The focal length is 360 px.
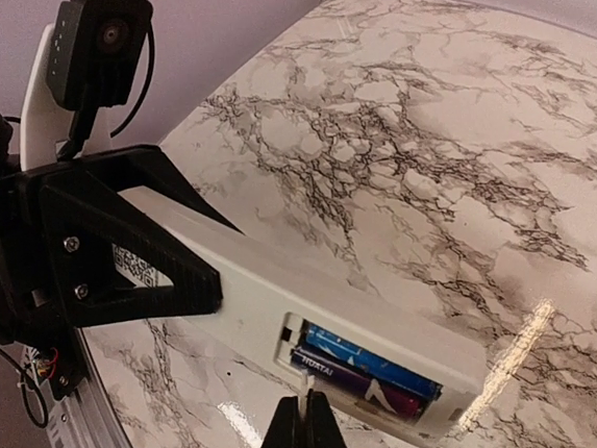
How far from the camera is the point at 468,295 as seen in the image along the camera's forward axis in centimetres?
24.6

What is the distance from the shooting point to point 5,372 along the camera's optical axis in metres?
0.414

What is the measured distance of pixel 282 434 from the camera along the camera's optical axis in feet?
0.231

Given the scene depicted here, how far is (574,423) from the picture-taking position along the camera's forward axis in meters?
0.166

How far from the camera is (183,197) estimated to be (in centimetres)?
14.3

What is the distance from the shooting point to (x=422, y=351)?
8.8 centimetres

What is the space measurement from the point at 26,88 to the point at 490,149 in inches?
24.32

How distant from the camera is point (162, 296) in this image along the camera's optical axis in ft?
0.384

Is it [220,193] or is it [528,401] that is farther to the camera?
[220,193]

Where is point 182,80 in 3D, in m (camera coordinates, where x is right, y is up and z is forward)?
(-0.207, 0.258, 0.590)

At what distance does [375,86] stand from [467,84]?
0.109m

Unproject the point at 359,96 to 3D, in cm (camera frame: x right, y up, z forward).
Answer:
(7.3, 15.1, 40.3)

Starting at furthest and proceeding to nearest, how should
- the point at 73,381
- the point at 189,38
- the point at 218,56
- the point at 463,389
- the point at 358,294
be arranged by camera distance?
the point at 218,56 → the point at 189,38 → the point at 73,381 → the point at 358,294 → the point at 463,389

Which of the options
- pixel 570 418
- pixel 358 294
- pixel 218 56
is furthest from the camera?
pixel 218 56

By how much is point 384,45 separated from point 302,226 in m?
0.291

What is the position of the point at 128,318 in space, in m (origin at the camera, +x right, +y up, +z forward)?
(-0.065, -0.036, 0.125)

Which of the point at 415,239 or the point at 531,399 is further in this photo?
the point at 415,239

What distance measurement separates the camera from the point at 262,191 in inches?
15.07

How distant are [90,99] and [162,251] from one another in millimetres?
74

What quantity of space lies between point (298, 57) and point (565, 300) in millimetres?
464

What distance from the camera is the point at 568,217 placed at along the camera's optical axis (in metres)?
0.239

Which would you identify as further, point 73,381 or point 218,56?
point 218,56

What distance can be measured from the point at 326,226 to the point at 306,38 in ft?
1.185
